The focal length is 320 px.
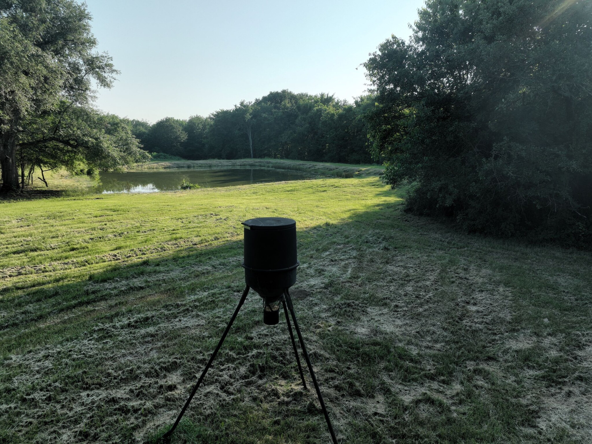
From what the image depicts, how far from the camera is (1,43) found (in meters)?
11.0

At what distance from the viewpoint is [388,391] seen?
8.84 ft

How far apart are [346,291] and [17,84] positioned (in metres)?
14.4

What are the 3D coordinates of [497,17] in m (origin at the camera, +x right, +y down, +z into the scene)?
(4.04, -4.11, 6.49)

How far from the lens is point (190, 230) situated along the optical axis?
26.1 ft

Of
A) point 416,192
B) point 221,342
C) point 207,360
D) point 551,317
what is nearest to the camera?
point 221,342

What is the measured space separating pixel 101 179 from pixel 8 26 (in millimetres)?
17015

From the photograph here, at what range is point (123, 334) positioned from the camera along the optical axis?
3.47 m

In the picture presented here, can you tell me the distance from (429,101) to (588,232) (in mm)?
4178

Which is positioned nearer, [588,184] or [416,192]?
[588,184]

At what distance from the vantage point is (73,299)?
4.27m

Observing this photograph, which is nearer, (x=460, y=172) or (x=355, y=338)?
(x=355, y=338)

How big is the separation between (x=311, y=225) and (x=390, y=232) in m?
2.06

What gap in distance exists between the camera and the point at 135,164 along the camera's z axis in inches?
749

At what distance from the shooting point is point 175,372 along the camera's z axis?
2891 millimetres

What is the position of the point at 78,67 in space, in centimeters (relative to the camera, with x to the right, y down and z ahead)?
(-1124, -800, 1666)

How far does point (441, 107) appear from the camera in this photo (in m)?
7.57

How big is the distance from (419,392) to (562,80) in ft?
20.6

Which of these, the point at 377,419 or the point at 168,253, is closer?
the point at 377,419

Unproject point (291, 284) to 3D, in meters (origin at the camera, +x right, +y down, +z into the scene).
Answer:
(-0.04, 0.45, 2.32)

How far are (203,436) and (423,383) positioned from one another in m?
1.82

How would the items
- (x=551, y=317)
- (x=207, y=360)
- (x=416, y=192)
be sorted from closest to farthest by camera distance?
(x=207, y=360) < (x=551, y=317) < (x=416, y=192)

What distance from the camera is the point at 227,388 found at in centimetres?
272
